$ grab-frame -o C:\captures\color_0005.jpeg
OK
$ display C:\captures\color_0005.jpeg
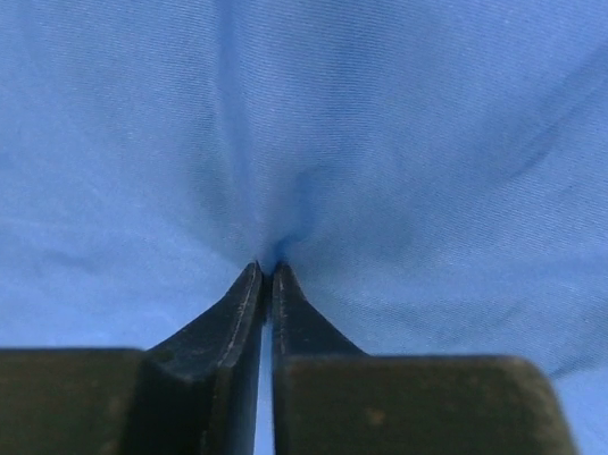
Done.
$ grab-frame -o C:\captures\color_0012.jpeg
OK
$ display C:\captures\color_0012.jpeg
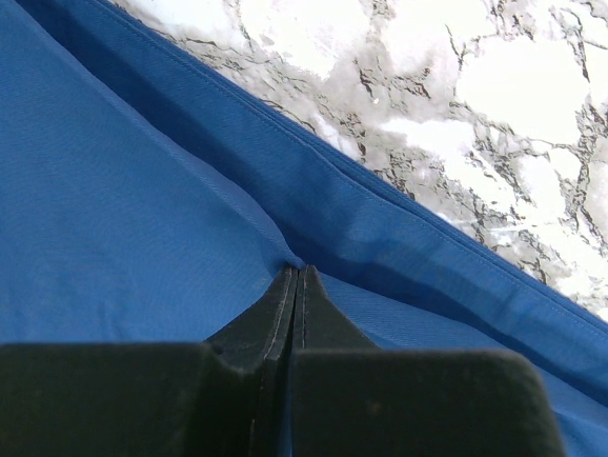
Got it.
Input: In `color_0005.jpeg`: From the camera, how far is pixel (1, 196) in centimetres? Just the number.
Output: 16.6
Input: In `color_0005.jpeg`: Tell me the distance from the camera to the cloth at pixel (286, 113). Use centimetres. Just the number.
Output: 12.9
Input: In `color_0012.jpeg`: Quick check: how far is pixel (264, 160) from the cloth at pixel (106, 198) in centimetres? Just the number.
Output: 7.5
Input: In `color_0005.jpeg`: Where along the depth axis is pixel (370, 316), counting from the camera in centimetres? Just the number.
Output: 15.5
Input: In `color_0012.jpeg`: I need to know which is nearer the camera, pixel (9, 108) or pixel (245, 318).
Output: pixel (245, 318)
